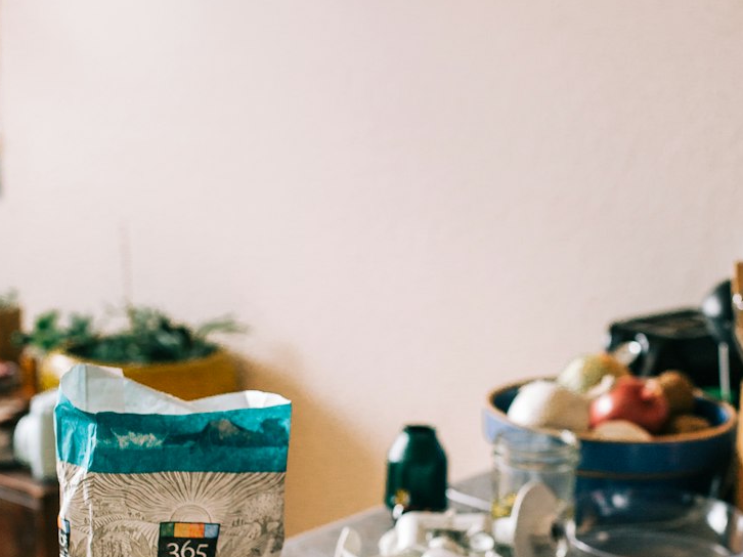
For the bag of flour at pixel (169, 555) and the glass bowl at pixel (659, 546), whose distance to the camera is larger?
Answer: The more distant is the glass bowl.
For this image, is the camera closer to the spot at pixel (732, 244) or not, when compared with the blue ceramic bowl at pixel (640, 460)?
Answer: no
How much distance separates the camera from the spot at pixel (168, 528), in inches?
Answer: Roughly 50.1in.
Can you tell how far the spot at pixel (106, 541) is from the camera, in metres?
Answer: It's 1.260m away.
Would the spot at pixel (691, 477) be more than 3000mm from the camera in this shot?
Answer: no
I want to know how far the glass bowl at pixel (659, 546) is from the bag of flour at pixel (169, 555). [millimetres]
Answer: It comes to 543mm.
